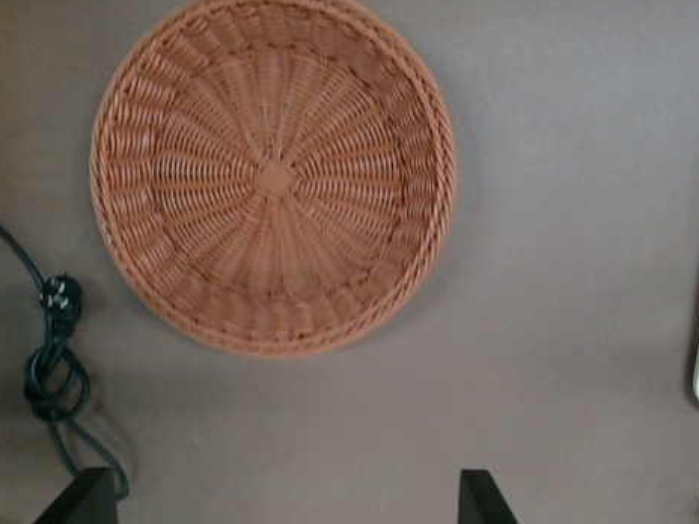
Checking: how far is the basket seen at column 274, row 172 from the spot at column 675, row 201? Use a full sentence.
The 3D distance between the basket seen at column 274, row 172 and the spot at column 675, row 201 comes to 35.5 cm.
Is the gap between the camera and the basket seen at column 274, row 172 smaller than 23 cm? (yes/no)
no
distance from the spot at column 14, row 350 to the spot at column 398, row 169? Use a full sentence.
The 3D distance between the spot at column 14, row 350 and the spot at column 398, row 169 comes to 39.7 cm.
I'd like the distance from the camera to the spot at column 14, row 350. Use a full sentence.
The range from the camera to the spot at column 14, row 350 is 54.2 cm.
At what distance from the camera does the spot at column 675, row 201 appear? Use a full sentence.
The depth of the spot at column 675, row 201 is 52.6 cm.
